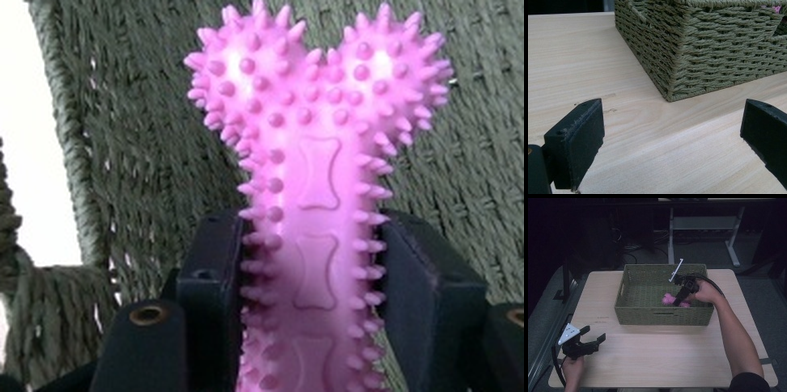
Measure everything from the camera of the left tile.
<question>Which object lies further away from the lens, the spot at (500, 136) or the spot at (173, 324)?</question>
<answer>spot at (500, 136)</answer>
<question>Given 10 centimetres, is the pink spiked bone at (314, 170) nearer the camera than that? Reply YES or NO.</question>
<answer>YES</answer>
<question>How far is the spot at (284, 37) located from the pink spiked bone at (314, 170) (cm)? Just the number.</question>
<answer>2.6</answer>
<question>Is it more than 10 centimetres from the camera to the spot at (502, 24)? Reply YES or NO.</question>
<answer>YES</answer>
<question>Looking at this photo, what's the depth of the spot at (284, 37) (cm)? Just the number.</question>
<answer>8.3</answer>
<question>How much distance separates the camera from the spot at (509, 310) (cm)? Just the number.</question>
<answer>6.6</answer>
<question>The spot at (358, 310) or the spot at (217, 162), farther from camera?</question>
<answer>spot at (217, 162)</answer>
